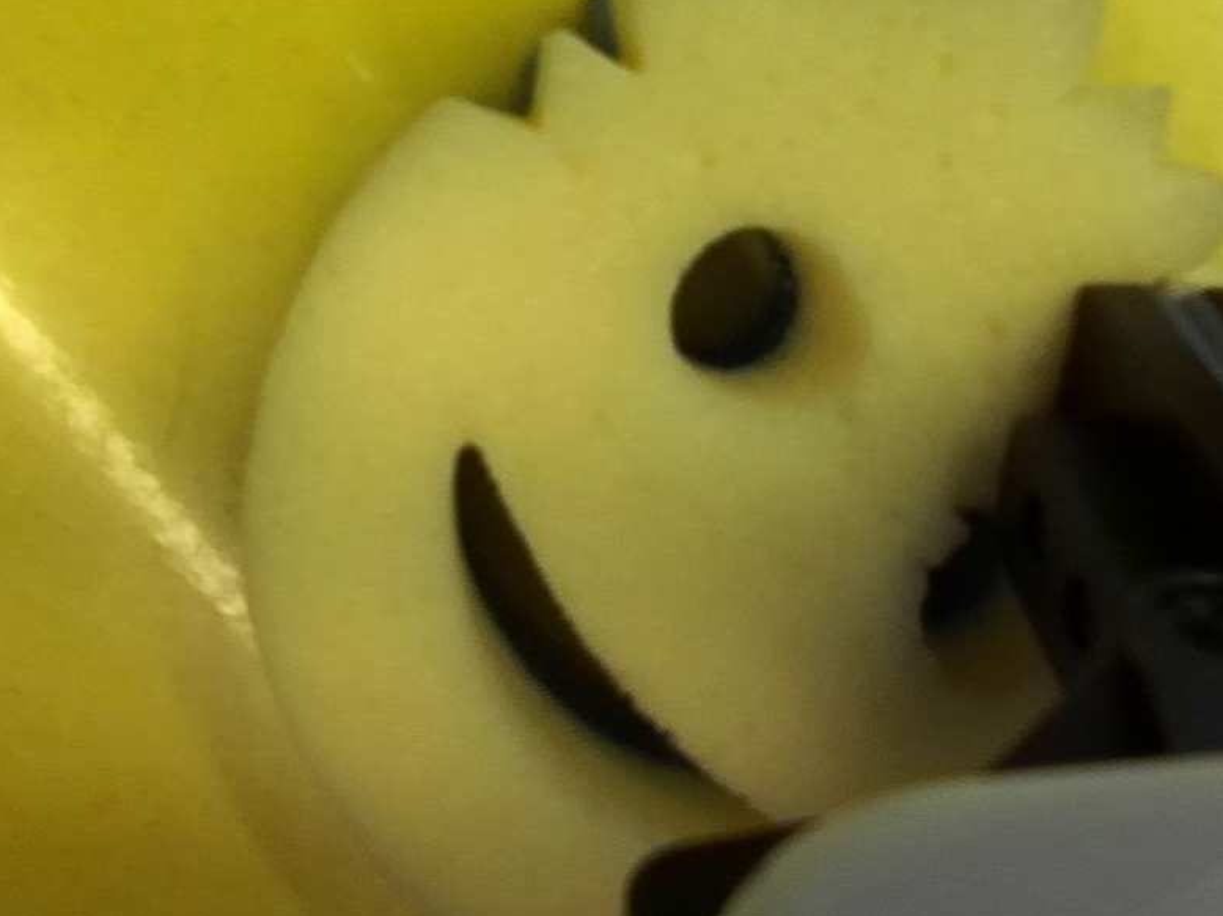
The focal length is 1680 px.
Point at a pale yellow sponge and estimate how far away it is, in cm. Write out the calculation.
Position in the image: (879, 425)
Edges: (354, 815), (1101, 22)
Span in pixels = √((1101 − 354)² + (815 − 22)²) = 1089 px
Real span ≈ 10.1 cm
Depth = focal length × real span ÷ span in pixels = 1680 × 10.1 ÷ 1089 = 15.6 cm
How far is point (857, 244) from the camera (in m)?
0.155
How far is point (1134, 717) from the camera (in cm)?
10.9
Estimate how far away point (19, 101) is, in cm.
18.2
